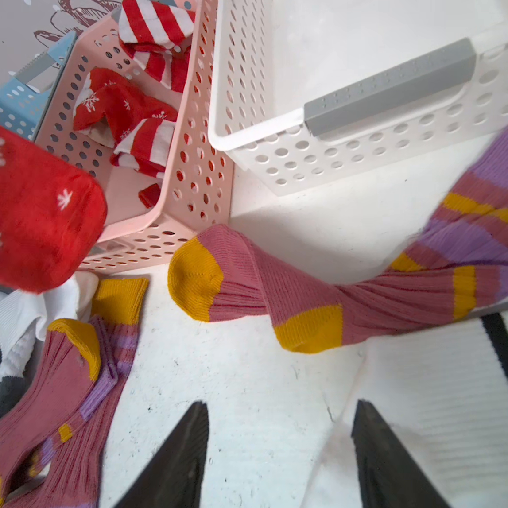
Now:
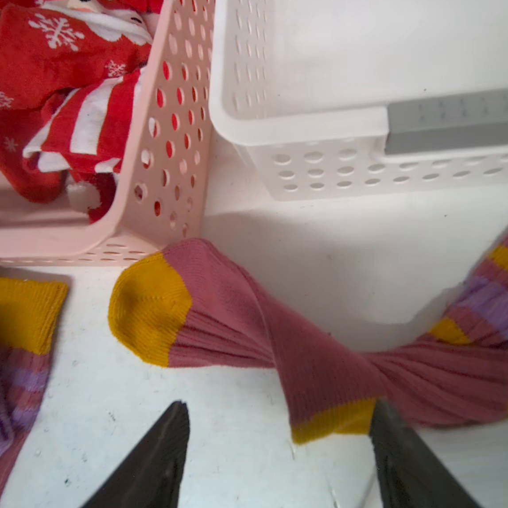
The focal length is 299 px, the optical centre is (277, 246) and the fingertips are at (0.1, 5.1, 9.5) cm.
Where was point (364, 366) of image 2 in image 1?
[331, 289]
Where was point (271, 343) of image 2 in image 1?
[261, 280]
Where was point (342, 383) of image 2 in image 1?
[309, 299]
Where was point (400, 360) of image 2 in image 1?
[362, 284]
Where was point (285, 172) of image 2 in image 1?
[270, 169]
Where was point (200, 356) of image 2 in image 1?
[229, 310]
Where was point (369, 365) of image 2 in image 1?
[335, 289]
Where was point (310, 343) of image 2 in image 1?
[289, 277]
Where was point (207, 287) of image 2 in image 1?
[227, 258]
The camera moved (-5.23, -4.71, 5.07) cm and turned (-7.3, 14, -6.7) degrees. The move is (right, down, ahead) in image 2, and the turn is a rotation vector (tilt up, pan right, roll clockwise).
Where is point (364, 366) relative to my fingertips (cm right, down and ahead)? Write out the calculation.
Same point in image 1: (331, 289)
Lens distortion: small
Without the rotation = (331, 289) rotated by (7.3, -14, 6.7) degrees = (254, 252)
Disparity in y = 252 − 366 = -114 px
Pixels from centre = 252 − 246 = 6 px
Depth = (focal length × move down − pixels from centre × move ahead) / disparity = (299 × (-4.71) − 6 × 5.07) / (-114) = (-1408.29 − 30.42) / (-114) = -1438.71 / (-114) = 12.6 cm
Right of the camera ≈ 3.7 cm
Down from the camera ≈ 4.7 cm
Offset = (right, down, depth) − fingertips = (3.7, 4.7, 12.6) − (0.1, 5.1, 9.5) = (3.6, -0.4, 3.1) cm
If I closed now, would that point be between the fingertips? no
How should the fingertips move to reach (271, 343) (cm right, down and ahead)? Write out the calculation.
Same point in image 1: (261, 280)
Lens distortion: small
Without the rotation = (261, 280) rotated by (7.3, -14, 6.7) degrees = (184, 236)
Disparity in y = 236 − 343 = -107 px
Pixels from centre = 236 − 246 = -10 px
Depth = (focal length × move down − pixels from centre × move ahead) / disparity = (299 × (-4.71) − (-10) × 5.07) / (-107) = (-1408.29 − (-50.7)) / (-107) = -1357.59 / (-107) = 12.7 cm
Right of the camera ≈ -0.2 cm
Down from the camera ≈ 3.8 cm
Offset = (right, down, depth) − fingertips = (-0.2, 3.8, 12.7) − (0.1, 5.1, 9.5) = (-0.3, -1.3, 3.2) cm
If I closed now, would that point be between the fingertips? no
